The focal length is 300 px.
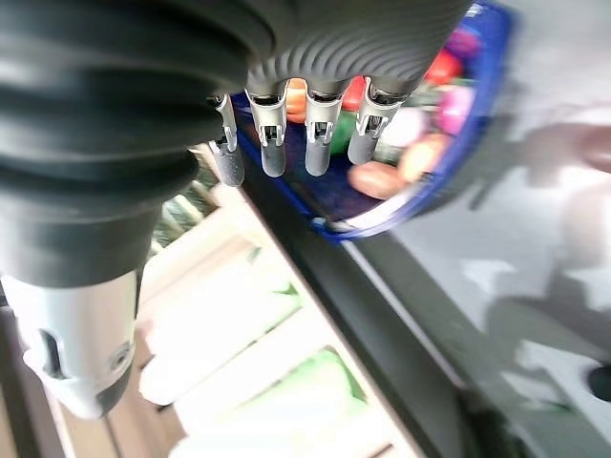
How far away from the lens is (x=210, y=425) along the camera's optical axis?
1.733ft

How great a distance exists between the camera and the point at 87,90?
0.142 feet

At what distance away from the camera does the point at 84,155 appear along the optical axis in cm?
4.6

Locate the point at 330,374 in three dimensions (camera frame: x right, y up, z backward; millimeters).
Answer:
(69, -217, -503)

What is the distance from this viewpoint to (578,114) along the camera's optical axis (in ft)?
1.792

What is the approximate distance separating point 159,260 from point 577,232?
74.2cm

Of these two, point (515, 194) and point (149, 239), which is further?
point (515, 194)

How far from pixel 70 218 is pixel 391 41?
0.272 feet

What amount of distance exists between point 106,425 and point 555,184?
34.93 inches

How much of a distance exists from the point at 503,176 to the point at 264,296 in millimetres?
548

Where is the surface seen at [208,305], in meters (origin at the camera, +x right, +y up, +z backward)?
(-0.152, -0.121, -0.583)

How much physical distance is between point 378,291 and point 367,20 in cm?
84.3

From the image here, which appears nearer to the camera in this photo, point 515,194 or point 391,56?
point 391,56

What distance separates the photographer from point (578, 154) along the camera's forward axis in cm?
55.7

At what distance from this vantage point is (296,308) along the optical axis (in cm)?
53.9

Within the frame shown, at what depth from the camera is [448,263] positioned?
2.411 ft

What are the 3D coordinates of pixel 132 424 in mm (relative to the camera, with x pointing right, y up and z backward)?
(-260, -304, -516)

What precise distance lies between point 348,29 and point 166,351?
0.623 m

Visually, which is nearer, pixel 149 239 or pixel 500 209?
pixel 149 239

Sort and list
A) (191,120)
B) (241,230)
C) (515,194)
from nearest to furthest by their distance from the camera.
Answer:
(191,120) → (241,230) → (515,194)

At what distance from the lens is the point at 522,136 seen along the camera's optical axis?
605 millimetres

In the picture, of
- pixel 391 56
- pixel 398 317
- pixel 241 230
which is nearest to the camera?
pixel 391 56

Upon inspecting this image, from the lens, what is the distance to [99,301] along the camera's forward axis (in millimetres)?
63
